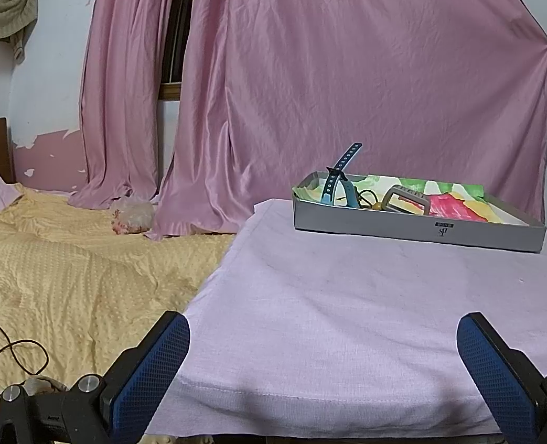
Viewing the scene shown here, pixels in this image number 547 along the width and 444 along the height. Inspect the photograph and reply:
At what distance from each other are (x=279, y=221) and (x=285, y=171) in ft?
2.50

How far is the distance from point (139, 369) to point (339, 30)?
129.5 centimetres

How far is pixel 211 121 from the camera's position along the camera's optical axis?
1137 mm

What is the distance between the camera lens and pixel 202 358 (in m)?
0.17

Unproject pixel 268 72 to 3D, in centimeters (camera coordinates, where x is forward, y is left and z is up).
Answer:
(110.7, 3.2, 55.2)

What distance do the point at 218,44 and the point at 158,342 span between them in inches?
50.77

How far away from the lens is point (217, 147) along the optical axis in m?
1.12

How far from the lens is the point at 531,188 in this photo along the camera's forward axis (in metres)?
1.07

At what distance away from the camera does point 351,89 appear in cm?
111.7

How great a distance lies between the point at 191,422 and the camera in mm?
164

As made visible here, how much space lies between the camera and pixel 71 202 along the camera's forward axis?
1.53 metres

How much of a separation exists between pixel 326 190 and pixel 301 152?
0.80m

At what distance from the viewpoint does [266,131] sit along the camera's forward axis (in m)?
1.14

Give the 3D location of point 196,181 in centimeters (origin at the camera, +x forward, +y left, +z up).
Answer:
(116.4, 28.7, 14.9)

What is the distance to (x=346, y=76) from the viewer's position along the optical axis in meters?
1.11

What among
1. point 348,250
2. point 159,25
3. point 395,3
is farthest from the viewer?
point 159,25

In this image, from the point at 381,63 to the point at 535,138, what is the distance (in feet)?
2.46

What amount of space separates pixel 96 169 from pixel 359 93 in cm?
143.0

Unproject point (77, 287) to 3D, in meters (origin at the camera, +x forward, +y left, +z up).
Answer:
(0.684, 0.492, -0.157)

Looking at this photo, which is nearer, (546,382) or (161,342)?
(546,382)

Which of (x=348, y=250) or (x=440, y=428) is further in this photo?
(x=348, y=250)

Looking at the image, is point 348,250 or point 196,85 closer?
point 348,250

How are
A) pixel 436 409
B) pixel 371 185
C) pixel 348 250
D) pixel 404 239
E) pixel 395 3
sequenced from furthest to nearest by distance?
pixel 395 3
pixel 371 185
pixel 404 239
pixel 348 250
pixel 436 409
